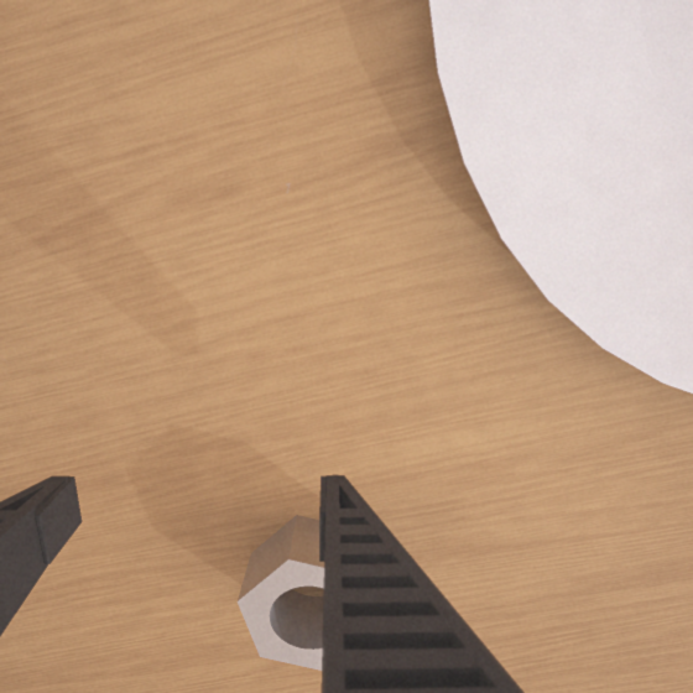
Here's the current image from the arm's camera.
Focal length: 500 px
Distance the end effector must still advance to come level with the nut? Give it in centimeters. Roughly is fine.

2 centimeters

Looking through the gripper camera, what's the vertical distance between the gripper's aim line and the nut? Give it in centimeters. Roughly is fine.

5 centimeters down

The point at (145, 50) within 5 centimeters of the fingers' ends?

No

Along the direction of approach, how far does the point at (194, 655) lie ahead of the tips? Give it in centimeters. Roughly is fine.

3 centimeters

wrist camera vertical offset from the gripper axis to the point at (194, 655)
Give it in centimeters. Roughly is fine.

8 centimeters down

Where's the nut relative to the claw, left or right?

Right

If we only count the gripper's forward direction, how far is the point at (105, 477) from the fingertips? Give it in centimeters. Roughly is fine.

3 centimeters

